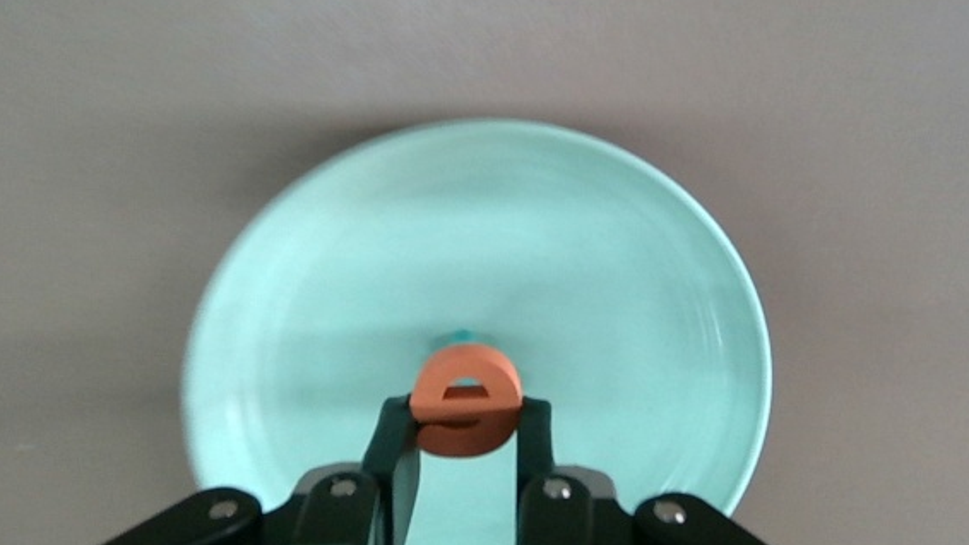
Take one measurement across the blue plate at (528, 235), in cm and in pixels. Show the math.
Real size ≈ 18.6 cm
Opposite edges: (199, 313), (763, 317)
Apparent size = √((763 - 199)² + (317 - 313)²) = 564 px
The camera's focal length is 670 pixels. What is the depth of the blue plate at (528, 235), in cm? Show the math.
Distance = focal length · real size / apparent size = 670 · 18.6 / 564 = 22.1 cm
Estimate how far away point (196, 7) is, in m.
0.213
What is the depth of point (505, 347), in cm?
24.3
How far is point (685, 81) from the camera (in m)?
0.232
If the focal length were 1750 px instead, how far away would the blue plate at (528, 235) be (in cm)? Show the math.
Distance = focal length · real size / apparent size = 1750 · 18.6 / 564 = 57.7 cm
